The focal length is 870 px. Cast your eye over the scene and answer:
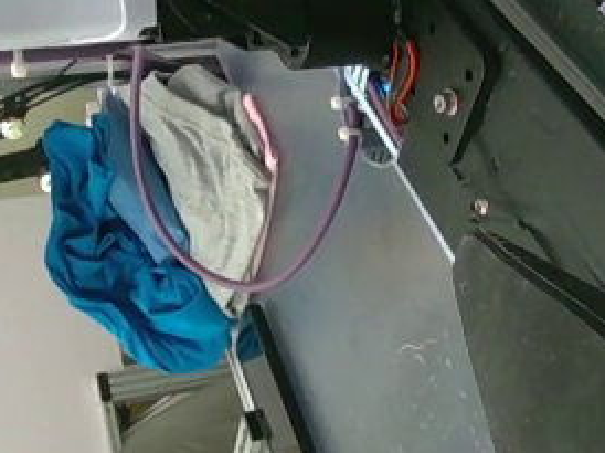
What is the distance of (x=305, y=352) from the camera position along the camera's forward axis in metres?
0.715

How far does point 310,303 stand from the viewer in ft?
2.259

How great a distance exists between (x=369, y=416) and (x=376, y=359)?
0.049m

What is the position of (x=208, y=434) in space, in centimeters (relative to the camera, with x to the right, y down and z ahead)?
(-23.2, 49.9, 215.0)

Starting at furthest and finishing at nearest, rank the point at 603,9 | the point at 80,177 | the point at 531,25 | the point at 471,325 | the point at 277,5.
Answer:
the point at 80,177 > the point at 277,5 > the point at 531,25 > the point at 603,9 > the point at 471,325

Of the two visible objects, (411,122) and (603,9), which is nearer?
(603,9)

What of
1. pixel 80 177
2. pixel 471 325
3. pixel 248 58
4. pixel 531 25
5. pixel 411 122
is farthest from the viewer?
pixel 80 177

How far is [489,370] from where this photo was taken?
5.26 inches

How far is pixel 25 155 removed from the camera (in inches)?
56.58

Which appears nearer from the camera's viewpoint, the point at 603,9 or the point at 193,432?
the point at 603,9

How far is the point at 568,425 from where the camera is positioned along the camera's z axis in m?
0.105

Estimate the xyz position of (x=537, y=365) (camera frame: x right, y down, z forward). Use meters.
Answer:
(0.029, 0.017, 0.114)

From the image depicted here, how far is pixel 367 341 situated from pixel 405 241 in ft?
0.332

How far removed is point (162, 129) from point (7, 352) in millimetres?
1866

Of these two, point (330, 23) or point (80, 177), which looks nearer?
point (330, 23)

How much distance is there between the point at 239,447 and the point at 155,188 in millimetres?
261

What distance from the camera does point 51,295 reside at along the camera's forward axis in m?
2.568

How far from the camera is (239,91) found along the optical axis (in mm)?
778

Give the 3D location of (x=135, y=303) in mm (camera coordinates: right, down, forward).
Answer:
(-173, 79, 896)

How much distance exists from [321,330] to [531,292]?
0.565 meters

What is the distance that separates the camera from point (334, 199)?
0.592 meters

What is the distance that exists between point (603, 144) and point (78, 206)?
0.592m

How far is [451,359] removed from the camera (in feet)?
1.617
